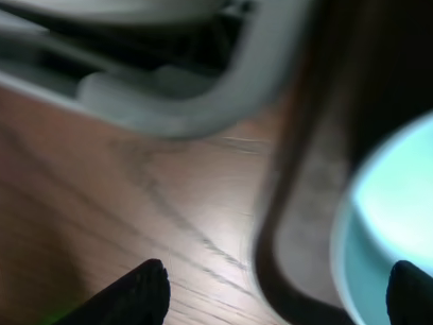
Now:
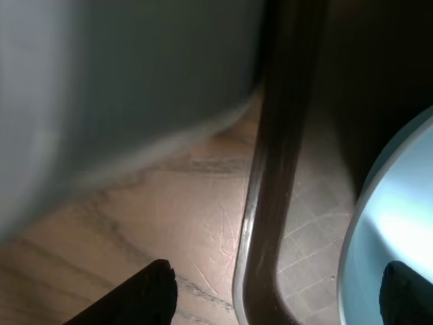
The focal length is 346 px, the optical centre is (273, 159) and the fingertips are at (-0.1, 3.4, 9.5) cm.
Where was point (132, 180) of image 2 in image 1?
[176, 145]
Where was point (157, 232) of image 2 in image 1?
[187, 191]
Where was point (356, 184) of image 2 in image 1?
[348, 175]
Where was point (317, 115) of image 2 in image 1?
[330, 118]
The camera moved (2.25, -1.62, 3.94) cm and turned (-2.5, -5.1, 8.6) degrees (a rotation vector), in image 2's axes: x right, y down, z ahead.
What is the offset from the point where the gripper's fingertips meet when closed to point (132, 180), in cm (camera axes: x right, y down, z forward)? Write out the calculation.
Match in image 1: (176, 145)
Lens distortion: small
Without the rotation = (176, 145) rotated by (2.5, 5.1, -8.6) degrees = (206, 142)
Parallax in x = 206 - 132 = 74 px
Pixels from centre = 206 - 273 = -67 px
Depth = (focal length * move right - pixels from centre * move ahead) / parallax = (346 * 2.25 - (-67) * 3.94) / 74 = (778.5 - (-263.98)) / 74 = 1042.48 / 74 = 14.1 cm
Right of the camera = (x - centre x) * depth / focal length = (132 - 273) * 14.1 / 346 = -5.7 cm
Down from the camera = (y - centre y) * depth / focal length = (180 - 159) * 14.1 / 346 = 0.9 cm
Offset = (right, down, depth) - fingertips = (-5.7, 0.9, 14.1) - (-0.1, 3.4, 9.5) = (-5.6, -2.5, 4.6) cm
Would the fingertips close on that exact spot? no
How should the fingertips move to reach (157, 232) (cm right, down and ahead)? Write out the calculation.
Match in image 1: (187, 191)
Lens distortion: small
Without the rotation = (187, 191) rotated by (2.5, 5.1, -8.6) degrees = (224, 185)
Parallax in x = 224 - 157 = 67 px
Pixels from centre = 224 - 273 = -49 px
Depth = (focal length * move right - pixels from centre * move ahead) / parallax = (346 * 2.25 - (-49) * 3.94) / 67 = (778.5 - (-193.06)) / 67 = 971.56 / 67 = 14.5 cm
Right of the camera = (x - centre x) * depth / focal length = (157 - 273) * 14.5 / 346 = -4.9 cm
Down from the camera = (y - centre y) * depth / focal length = (232 - 159) * 14.5 / 346 = 3.1 cm
Offset = (right, down, depth) - fingertips = (-4.9, 3.1, 14.5) - (-0.1, 3.4, 9.5) = (-4.8, -0.3, 5.0) cm
Would the fingertips close on that exact spot? no
